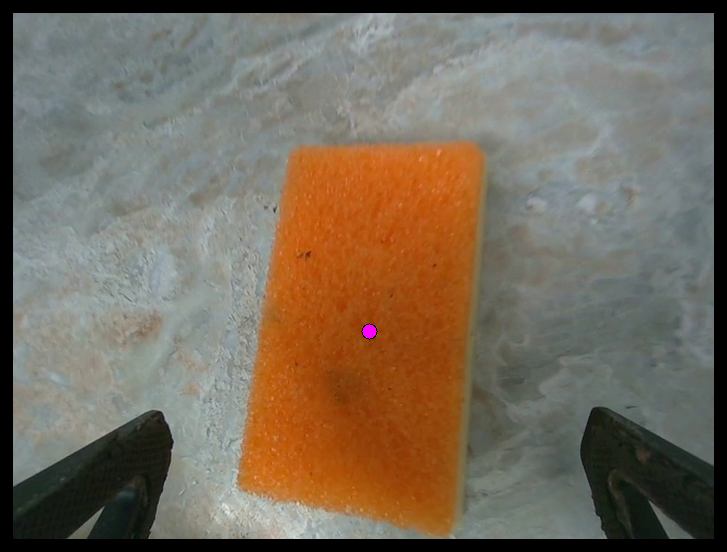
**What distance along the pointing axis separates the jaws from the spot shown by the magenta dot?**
4.0 cm along the approach axis.

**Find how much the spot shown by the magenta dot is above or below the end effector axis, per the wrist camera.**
Shift 0.1 cm up to line up.

